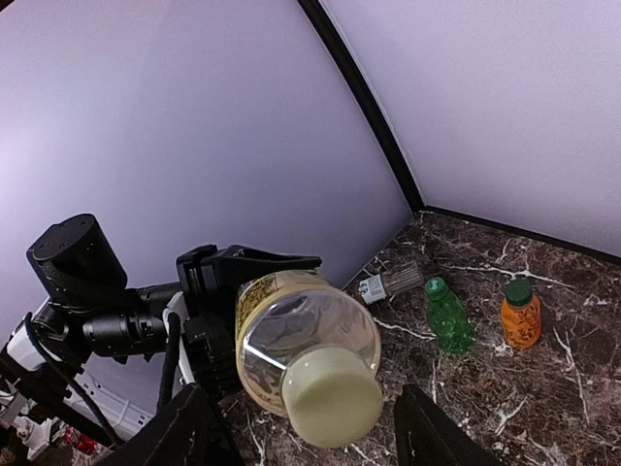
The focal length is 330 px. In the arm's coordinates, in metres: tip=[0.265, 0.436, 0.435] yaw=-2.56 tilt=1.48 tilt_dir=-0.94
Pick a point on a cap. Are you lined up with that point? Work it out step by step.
Cap: pixel (331, 390)
Spot straight below the gripper: (302, 402)
Error right in the picture ~ 0.010 m
Error up in the picture ~ 0.001 m
Picture right, in the arm's axes = (cos(yaw), sin(yaw)) = (cos(-2.56), sin(-2.56)) = (-0.836, -0.549)
Picture up, in the arm's axes = (-sin(yaw), cos(yaw)) = (0.549, -0.836)
Move = error right * picture right + error up * picture up = 0.010 * (-0.836, -0.549) + 0.001 * (0.549, -0.836) = (-0.008, -0.006) m
Goal = tip + move = (0.265, 0.436) + (-0.008, -0.006) = (0.257, 0.430) m
Length of the move = sqrt((-0.008)**2 + (-0.006)**2) = 0.010 m
Lined up (within 0.02 m)? 0.010 < 0.02, so yes
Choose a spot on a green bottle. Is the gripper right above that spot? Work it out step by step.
Green bottle: pixel (447, 317)
Spot straight below the gripper: (302, 402)
Error right in the picture ~ 0.064 m
Error up in the picture ~ 0.259 m
Picture right, in the arm's axes = (cos(yaw), sin(yaw)) = (cos(-2.56), sin(-2.56)) = (-0.836, -0.549)
Picture up, in the arm's axes = (-sin(yaw), cos(yaw)) = (0.549, -0.836)
Move = error right * picture right + error up * picture up = 0.064 * (-0.836, -0.549) + 0.259 * (0.549, -0.836) = (0.089, -0.252) m
Goal = tip + move = (0.265, 0.436) + (0.089, -0.252) = (0.354, 0.184) m
Length of the move = sqrt(0.089**2 + (-0.252)**2) = 0.267 m
Lined up (within 0.02 m)? 0.267 >= 0.02, so no
